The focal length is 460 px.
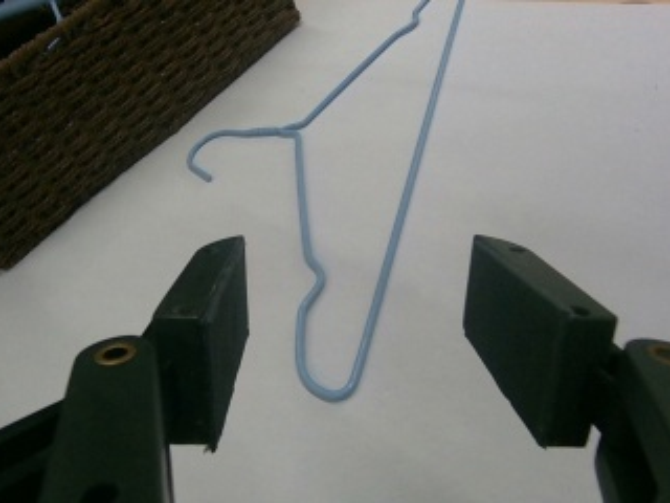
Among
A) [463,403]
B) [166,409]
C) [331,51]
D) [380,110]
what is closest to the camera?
[166,409]

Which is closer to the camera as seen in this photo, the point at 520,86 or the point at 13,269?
the point at 520,86

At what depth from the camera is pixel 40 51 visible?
0.320 m

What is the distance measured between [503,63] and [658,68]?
9.2cm

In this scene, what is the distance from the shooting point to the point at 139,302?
0.962 ft

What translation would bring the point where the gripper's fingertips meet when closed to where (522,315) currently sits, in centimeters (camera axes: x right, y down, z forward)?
(2.9, 0.5, -3.0)

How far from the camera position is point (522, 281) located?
0.272ft

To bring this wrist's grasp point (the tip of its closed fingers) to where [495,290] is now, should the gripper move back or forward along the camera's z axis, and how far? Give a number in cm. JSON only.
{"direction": "back", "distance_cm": 2.1}

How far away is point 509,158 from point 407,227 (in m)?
0.075

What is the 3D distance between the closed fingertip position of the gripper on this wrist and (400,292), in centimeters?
13.1

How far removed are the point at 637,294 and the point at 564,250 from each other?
0.036m

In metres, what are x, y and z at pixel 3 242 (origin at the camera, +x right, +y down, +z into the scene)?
(-0.264, -0.007, 0.349)

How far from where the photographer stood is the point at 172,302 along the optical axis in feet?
0.240

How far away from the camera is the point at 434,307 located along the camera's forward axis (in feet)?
0.746

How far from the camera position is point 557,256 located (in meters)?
0.224

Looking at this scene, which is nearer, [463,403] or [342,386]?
[463,403]

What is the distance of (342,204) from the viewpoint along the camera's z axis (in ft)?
0.959

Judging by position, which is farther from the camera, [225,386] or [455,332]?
[455,332]

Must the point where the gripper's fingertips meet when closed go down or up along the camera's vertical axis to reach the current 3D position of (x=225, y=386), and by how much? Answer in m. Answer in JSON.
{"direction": "down", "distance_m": 0.017}

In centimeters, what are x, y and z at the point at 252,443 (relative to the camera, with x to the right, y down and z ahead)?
(-3.9, 9.0, 21.2)

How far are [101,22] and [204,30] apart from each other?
88 mm

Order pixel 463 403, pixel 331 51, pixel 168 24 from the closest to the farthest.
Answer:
1. pixel 463 403
2. pixel 168 24
3. pixel 331 51

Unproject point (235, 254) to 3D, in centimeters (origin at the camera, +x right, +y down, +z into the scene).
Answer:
(-2.1, 0.1, 9.4)

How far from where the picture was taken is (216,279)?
0.081m

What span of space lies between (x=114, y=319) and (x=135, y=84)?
204mm

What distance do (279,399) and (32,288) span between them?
239mm

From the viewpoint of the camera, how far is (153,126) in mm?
397
